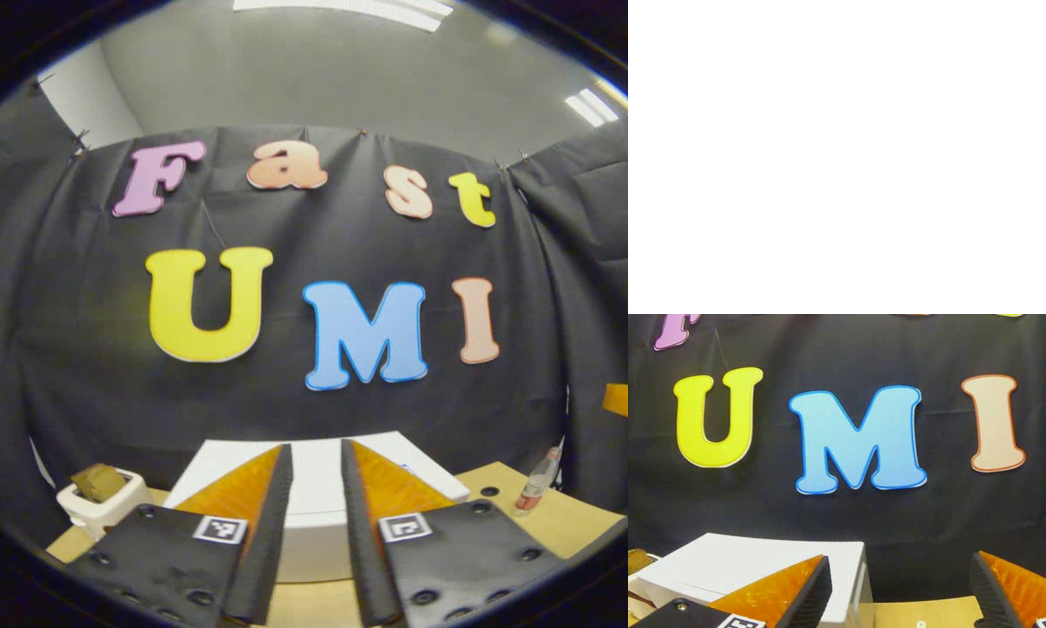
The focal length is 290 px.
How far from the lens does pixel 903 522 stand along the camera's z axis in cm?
69.6

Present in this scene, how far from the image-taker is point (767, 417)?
72.3 cm

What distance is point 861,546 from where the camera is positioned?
54.8 centimetres

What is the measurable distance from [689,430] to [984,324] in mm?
948

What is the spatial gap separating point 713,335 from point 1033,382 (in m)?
0.99

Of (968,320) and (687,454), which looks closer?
(968,320)

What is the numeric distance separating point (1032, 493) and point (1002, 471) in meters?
0.12

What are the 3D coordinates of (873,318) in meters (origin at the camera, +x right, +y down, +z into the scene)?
(0.081, -0.478, 0.657)

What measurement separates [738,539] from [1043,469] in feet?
2.69

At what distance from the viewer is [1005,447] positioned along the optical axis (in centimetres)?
63.5

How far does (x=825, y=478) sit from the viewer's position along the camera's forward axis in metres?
0.72

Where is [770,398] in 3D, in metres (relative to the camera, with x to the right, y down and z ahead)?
(-0.188, -0.214, 0.716)

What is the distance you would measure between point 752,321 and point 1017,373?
0.80m

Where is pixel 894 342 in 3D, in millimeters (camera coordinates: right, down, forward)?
(141, -387, 657)

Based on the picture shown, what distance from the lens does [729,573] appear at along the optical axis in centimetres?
43.7

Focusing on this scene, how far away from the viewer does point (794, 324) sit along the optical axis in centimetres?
68.5

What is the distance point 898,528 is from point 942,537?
126 mm

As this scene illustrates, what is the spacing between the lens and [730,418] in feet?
2.42

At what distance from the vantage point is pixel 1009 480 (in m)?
0.64
